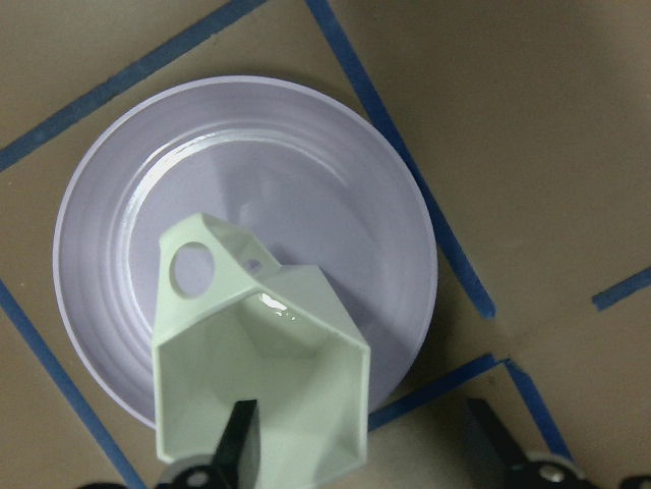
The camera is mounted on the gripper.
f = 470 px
**Side offset from my fingertips to the white faceted cup at x=296, y=378?
A) 30 millimetres left
B) 30 millimetres right**
A)

**Side offset from my fingertips to the lavender plate at x=306, y=183?
A) 24 millimetres left
B) 24 millimetres right**
A)

**From the gripper's perspective, how far above or below its aim is the lavender plate at x=306, y=183?
A) 81 millimetres down
B) 81 millimetres up**
B)

**What depth would a depth sensor at the camera report for the lavender plate at x=306, y=183?
A) 256 millimetres
B) 150 millimetres**
A)

